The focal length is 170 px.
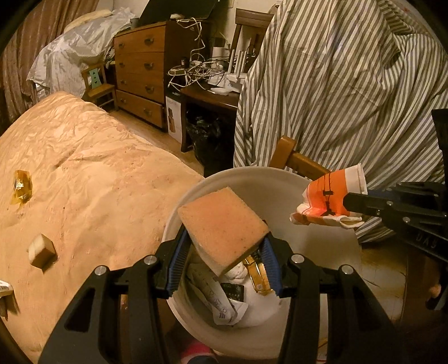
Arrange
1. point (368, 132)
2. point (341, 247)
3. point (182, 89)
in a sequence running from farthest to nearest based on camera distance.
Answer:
1. point (182, 89)
2. point (368, 132)
3. point (341, 247)

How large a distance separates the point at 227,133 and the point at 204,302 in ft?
2.181

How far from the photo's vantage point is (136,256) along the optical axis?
0.573 ft

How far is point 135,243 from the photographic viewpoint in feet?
0.600

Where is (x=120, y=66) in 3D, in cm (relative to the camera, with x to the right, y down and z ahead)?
(-90.6, -102.3, 107.3)

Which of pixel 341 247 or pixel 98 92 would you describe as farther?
pixel 98 92

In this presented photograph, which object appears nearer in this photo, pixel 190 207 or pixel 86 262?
pixel 190 207

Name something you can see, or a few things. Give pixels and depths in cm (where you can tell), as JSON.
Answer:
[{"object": "yellow wrapper", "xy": [22, 187]}, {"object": "open white bin", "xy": [331, 250], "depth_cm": 22.4}, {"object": "wooden dresser", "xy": [141, 71], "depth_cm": 98.5}, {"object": "cluttered desk", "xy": [211, 91], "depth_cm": 79.1}, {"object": "tan bed", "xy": [96, 182], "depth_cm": 22.4}, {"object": "orange-brown sponge block", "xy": [221, 228], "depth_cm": 9.7}]

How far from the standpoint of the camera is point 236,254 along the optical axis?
0.087 metres

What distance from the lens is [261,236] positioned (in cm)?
9.6

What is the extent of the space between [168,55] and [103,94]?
94.9 centimetres

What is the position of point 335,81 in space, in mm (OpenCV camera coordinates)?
(381, -351, 432)

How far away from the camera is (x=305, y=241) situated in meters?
0.279

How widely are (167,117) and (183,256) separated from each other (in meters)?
1.239

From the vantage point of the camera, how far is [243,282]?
282mm

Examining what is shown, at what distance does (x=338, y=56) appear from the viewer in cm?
37.6

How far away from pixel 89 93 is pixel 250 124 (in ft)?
5.437

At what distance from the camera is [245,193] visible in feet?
0.894
